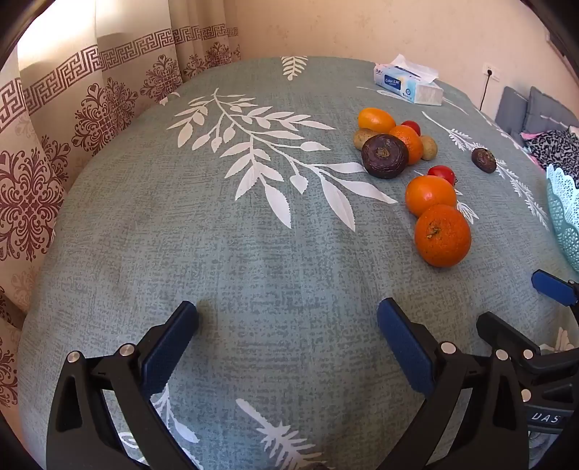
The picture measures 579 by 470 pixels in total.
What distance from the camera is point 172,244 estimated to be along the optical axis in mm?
138

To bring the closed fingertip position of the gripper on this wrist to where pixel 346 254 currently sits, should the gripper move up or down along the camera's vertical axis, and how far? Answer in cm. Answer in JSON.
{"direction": "up", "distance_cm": 2.5}

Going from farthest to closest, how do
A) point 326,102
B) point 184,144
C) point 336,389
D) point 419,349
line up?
point 326,102
point 184,144
point 336,389
point 419,349

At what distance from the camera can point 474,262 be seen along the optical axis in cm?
12.2

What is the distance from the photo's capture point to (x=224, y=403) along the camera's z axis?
0.272 ft

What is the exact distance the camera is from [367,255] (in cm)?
13.1

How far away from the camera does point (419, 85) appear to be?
0.891 ft

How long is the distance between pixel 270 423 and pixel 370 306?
0.081 meters

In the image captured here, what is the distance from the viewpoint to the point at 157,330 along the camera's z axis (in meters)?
0.077

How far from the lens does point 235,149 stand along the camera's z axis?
0.682 feet

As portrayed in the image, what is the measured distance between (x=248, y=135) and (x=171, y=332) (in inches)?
8.39

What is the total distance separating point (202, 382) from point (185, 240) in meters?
0.091

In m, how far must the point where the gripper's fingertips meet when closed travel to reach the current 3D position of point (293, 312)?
0.020

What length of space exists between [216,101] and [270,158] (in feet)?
0.642

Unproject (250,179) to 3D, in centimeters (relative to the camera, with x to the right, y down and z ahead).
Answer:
(-3.0, -4.8, 17.7)

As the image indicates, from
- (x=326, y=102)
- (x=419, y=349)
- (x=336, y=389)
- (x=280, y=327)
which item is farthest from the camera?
(x=326, y=102)

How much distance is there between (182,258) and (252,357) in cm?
7.6

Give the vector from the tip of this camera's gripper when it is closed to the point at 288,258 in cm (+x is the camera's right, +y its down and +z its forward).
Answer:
(0.1, -2.3, 0.1)

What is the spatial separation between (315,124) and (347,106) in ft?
0.277

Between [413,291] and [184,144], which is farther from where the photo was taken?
[184,144]

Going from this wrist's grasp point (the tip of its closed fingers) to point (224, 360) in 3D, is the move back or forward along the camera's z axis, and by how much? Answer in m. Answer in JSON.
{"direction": "back", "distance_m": 0.034}

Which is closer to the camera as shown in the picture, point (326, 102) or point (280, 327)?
point (280, 327)

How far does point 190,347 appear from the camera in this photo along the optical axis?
9.9cm

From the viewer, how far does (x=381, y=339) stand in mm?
100

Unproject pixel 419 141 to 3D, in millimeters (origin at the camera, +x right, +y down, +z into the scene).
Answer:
(129, -94, 173)

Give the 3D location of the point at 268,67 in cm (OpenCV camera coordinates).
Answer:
(-4.3, -40.0, 40.4)
